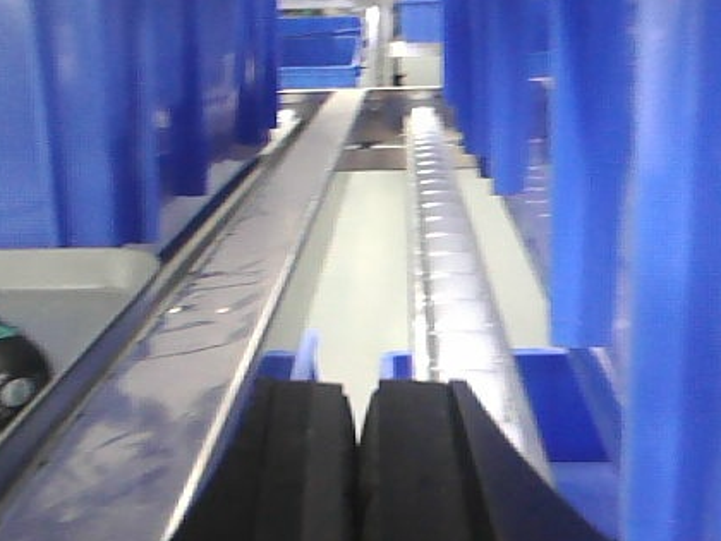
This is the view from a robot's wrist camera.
(1) Please identify which of the surface at (165, 385) and the surface at (220, 279) is nearest the camera.
Solution: surface at (165, 385)
(2) What distance separates the surface at (436, 452) from the camera, in cm? Leave out the unit.
Solution: 9.4
(3) Tell me the distance from the viewpoint to the surface at (443, 328). (in cm) Leave out the unit.
Solution: 33.7
(4) Please tell me the depth of the surface at (222, 433) as seen from the camera. (in cm) Leave out the unit.
Solution: 23.4
(5) distance camera the surface at (88, 296)
(in cm) Leave out the unit.
Solution: 35.7
(6) how far between the surface at (88, 296) and the surface at (443, 328)
(in cm) Leave out the unit.
Solution: 14.9
(7) Where along the depth axis is the surface at (323, 526), counting from the camera, in cm? Leave out the unit.
Solution: 8.1
